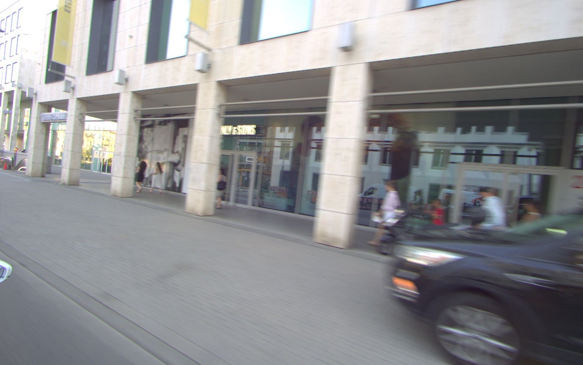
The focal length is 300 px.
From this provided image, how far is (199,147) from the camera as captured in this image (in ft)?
32.6

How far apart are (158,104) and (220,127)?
5814 millimetres

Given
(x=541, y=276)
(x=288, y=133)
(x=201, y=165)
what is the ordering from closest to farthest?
(x=541, y=276), (x=201, y=165), (x=288, y=133)

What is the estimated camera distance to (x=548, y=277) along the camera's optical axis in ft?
7.97

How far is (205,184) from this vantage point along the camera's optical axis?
31.9 ft

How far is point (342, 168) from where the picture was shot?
7188mm

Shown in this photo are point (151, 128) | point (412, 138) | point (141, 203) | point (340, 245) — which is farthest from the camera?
point (151, 128)

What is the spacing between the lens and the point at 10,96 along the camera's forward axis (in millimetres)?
44212

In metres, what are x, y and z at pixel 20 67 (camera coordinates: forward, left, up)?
(39.29, 35.75, 15.45)

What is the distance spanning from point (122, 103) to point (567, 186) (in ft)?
50.2

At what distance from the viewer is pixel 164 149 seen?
16342 mm

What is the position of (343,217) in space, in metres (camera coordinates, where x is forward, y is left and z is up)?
(7.11, -1.21, -0.60)

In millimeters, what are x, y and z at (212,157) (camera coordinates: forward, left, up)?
(9842, 2643, 1051)

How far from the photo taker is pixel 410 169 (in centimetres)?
1221

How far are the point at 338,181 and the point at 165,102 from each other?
9847 mm

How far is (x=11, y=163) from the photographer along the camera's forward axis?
74.2 ft

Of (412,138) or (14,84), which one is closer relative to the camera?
(412,138)

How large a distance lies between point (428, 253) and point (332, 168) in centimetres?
448

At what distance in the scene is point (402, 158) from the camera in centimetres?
1236

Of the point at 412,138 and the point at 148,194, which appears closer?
the point at 412,138

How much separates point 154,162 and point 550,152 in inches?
693

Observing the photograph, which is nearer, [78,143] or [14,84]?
[78,143]

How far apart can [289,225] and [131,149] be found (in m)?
7.73
